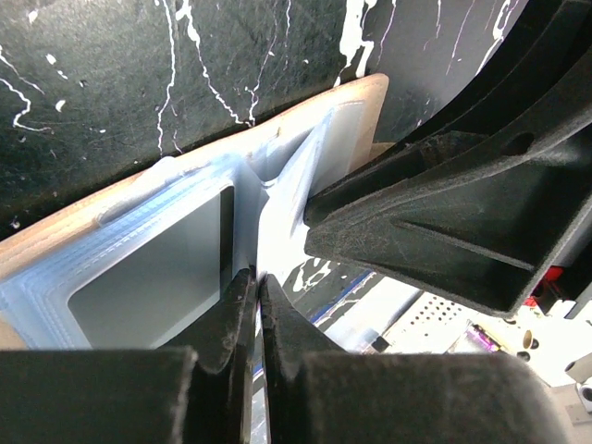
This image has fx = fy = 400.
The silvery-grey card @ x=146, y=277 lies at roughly 11.6cm from the camera.
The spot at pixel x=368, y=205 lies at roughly 14.5cm from the camera.
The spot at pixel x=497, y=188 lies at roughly 13.7cm from the camera.
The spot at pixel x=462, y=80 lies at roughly 23.7cm from the camera.
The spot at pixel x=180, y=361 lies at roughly 3.3cm from the camera.
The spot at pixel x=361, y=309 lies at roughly 46.0cm from the camera.
